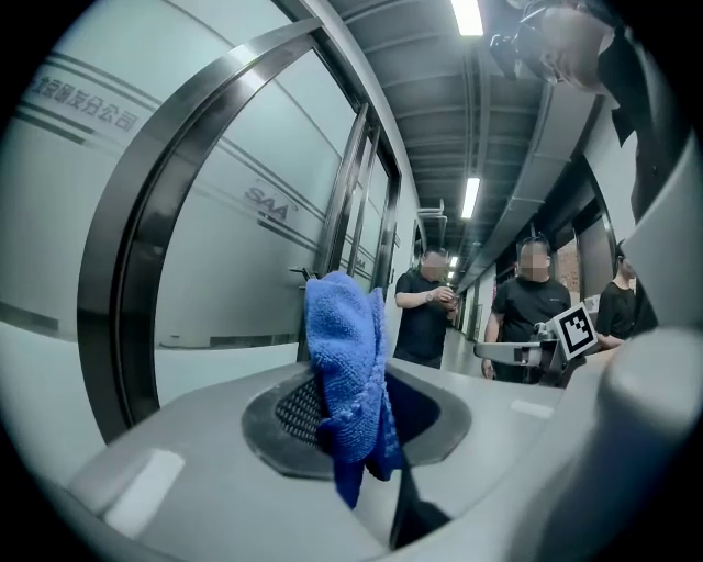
Prompt: is the point at (244, 154) more distant from the lens than the blue cloth at (350, 374)
Response: Yes.

Prompt: what is distance between the blue cloth at (350, 374) and the point at (364, 238)
Response: 1.187 m.

Prompt: Estimate how far the point at (288, 139) lies from the point at (441, 340) in the physical scene.
Response: 1.458 m.

Prompt: How far into the scene is the point at (364, 238), counting from the camera?
Response: 1.208 m.

Prompt: How far is it from the point at (346, 390) over to the point at (244, 154)?
Response: 0.666 m.

Prompt: Does the point at (282, 159) sit beyond the 0.3 m mark from the camera?
Response: Yes.

